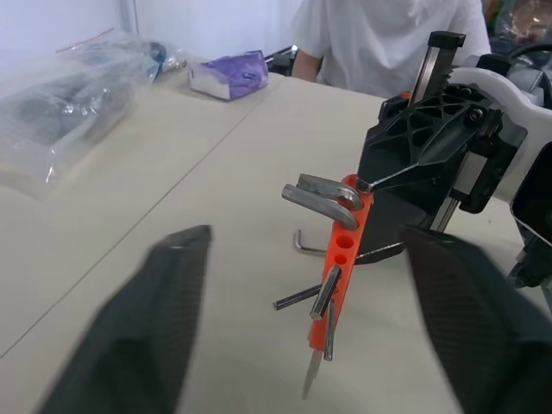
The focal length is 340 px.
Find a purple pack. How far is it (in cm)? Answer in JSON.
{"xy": [228, 78], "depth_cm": 53.6}
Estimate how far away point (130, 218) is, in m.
0.32
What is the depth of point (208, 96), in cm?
56.4
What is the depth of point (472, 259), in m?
0.07
